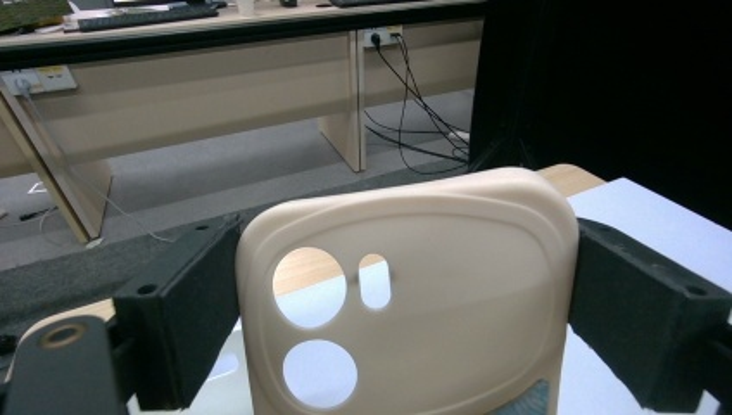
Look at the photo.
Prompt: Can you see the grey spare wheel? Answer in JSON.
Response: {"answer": false}

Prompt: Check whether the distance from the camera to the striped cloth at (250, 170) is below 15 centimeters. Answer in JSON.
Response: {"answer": null}

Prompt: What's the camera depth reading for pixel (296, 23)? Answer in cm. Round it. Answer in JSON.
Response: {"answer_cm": 103}

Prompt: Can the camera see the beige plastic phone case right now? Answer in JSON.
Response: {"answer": true}

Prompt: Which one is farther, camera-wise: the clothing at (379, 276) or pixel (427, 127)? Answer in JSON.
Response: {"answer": null}

